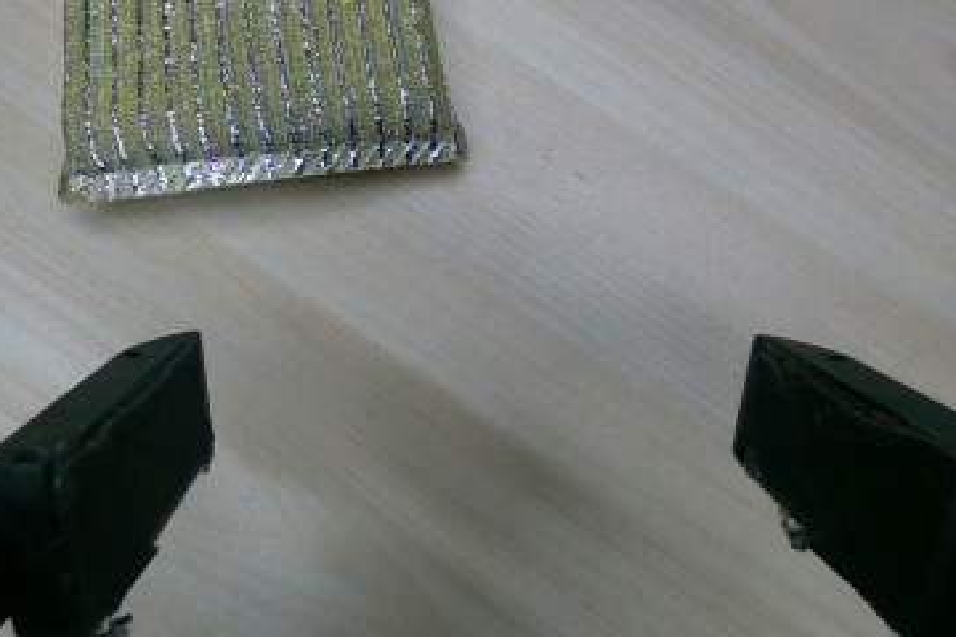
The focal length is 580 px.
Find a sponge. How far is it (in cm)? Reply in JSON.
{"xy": [258, 91], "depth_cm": 14.3}
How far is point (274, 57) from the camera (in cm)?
14.5
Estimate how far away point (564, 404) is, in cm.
14.3
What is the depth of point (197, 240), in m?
0.145
